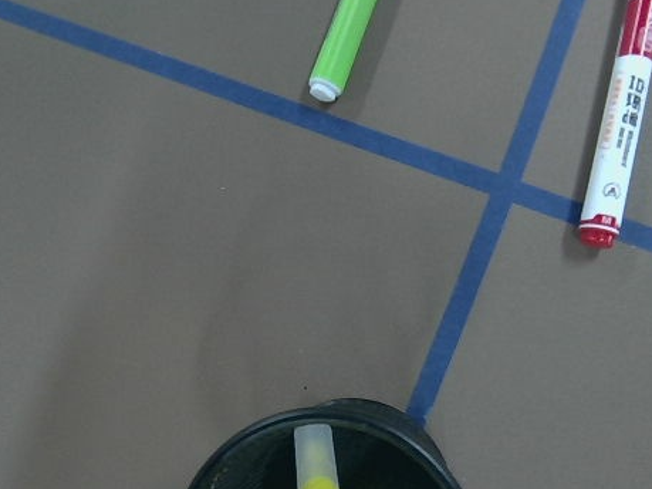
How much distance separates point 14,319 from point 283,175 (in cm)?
14.1

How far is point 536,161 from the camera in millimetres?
288

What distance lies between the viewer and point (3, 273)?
12.18 inches

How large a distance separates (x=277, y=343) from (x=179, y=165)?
0.094 metres

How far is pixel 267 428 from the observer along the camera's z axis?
0.192m

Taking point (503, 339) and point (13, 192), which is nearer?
point (503, 339)

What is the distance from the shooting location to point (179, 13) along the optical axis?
0.320 metres

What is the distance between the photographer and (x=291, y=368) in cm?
28.6

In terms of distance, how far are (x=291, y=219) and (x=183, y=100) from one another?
0.254ft

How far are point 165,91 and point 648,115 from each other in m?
0.216

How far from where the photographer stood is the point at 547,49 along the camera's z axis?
11.62 inches

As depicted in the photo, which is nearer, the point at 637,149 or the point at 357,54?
the point at 637,149

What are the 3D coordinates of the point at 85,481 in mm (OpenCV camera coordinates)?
(-107, 105, 289)

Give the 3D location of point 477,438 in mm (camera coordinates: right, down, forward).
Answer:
(64, 81, 271)

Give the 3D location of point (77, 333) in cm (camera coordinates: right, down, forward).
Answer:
(-11.3, 4.1, 30.0)

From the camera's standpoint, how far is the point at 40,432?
29.5 centimetres

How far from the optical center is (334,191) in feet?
0.973

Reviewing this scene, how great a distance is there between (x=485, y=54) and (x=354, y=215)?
0.092 m

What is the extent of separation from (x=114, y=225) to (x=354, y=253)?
112mm

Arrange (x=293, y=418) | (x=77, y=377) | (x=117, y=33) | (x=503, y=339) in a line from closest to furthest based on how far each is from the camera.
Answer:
1. (x=293, y=418)
2. (x=503, y=339)
3. (x=77, y=377)
4. (x=117, y=33)

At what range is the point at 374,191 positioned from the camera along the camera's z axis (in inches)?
11.59

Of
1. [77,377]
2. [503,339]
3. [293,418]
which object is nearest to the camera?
[293,418]

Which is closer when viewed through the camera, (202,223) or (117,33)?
(202,223)
